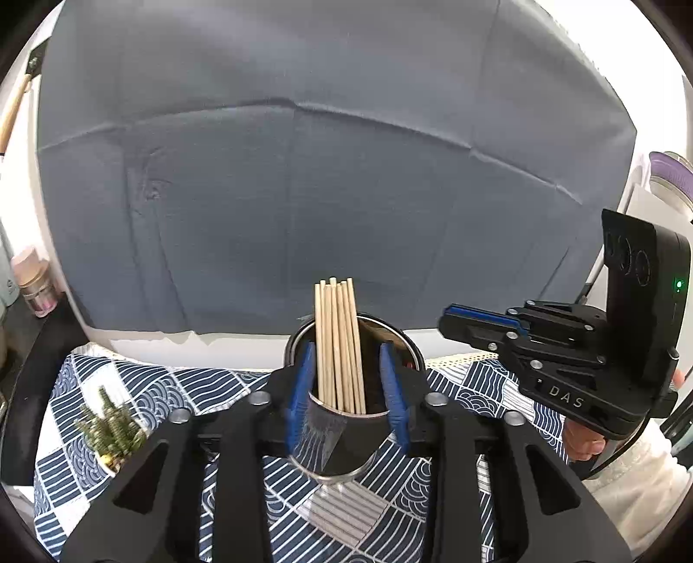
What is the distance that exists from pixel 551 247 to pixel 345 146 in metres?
0.443

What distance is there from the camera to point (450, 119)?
0.246 meters

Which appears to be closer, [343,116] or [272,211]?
[343,116]

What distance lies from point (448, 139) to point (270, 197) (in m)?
0.213

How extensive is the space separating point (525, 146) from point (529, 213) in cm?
11.7

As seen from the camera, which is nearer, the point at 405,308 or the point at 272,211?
the point at 272,211

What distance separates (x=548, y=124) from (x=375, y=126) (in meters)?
0.284

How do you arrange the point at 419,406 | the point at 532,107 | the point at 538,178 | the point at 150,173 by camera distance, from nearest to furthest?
1. the point at 419,406
2. the point at 150,173
3. the point at 532,107
4. the point at 538,178

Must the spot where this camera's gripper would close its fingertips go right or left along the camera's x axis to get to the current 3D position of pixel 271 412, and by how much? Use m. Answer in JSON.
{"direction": "left", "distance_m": 0.023}

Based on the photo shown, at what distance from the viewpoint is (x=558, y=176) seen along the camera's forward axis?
31.4 centimetres

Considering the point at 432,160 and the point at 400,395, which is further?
the point at 432,160

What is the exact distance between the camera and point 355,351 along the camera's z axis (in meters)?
0.225

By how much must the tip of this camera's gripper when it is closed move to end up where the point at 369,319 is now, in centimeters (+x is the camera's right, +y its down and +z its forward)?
(2.2, -0.2, 10.2)

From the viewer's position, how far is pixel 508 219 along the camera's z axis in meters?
0.347

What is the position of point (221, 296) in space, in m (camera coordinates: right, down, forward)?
(-0.165, 0.019, 0.327)

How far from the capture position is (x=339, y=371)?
0.715ft

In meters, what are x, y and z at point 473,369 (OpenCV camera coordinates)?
(0.219, 0.149, 0.401)

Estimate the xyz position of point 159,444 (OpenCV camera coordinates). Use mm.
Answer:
(-53, 46, 51)

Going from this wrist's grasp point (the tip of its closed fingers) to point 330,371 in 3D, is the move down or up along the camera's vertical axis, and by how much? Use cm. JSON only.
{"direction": "down", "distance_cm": 4.1}

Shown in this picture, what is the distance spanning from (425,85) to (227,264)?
0.309 meters

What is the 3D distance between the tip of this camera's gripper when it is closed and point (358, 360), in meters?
0.100

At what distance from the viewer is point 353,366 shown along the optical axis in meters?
0.223

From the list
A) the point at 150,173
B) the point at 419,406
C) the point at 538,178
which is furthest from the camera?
the point at 538,178

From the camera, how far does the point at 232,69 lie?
0.175 meters

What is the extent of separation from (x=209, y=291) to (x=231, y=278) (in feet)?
0.130

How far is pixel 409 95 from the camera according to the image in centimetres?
22.5

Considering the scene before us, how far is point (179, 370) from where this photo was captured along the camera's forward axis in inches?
11.68
